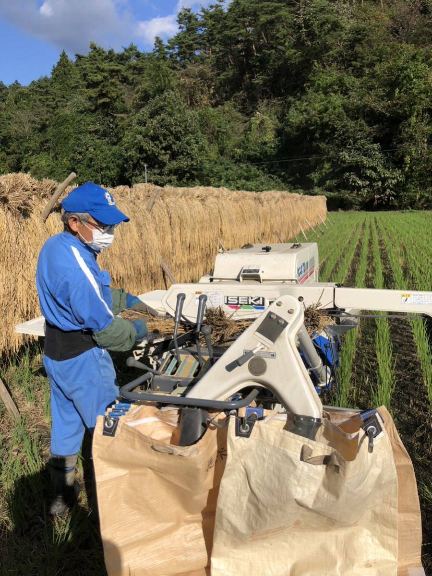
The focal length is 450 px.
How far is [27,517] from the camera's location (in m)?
2.86

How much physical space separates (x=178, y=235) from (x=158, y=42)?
6568 cm

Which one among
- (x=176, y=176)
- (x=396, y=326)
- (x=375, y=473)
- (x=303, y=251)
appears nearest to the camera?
(x=375, y=473)

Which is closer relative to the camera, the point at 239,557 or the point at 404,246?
the point at 239,557

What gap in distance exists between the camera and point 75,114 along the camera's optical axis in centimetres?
3922

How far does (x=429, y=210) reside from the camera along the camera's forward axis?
30938 mm

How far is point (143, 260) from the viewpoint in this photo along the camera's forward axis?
23.9 ft

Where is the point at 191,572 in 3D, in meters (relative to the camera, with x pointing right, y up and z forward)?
(-0.11, -1.24, 1.99)

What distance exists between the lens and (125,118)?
3912cm

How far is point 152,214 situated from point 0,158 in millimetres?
35270

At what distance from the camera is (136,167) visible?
30781 millimetres

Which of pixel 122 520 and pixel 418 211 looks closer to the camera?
pixel 122 520

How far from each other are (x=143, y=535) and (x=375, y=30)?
5125cm

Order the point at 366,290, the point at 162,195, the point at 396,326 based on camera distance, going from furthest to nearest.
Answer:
the point at 162,195
the point at 396,326
the point at 366,290

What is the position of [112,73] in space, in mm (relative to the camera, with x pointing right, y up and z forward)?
(-10032, 20690, 43906)

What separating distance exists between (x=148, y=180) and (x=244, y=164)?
1237 cm

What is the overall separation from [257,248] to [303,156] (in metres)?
38.2

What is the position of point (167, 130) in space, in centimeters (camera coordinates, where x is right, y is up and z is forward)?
(-311, 1004, 2906)

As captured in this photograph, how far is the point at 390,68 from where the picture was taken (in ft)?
111

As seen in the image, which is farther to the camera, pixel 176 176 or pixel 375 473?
pixel 176 176

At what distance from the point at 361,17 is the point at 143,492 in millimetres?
58705

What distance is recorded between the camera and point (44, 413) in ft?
13.7

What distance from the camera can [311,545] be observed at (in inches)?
71.9
